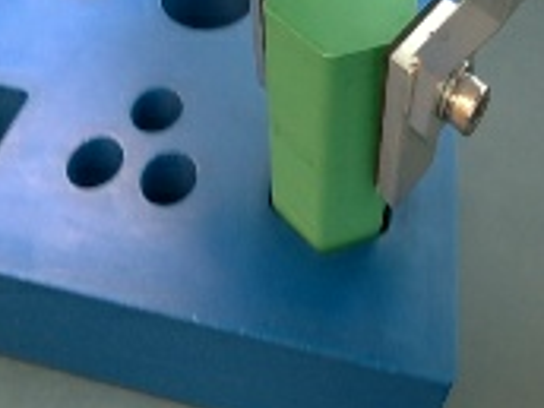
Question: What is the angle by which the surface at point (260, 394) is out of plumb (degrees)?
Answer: 0

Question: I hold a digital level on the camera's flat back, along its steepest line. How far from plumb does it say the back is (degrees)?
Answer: 49

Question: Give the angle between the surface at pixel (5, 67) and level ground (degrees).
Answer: 1

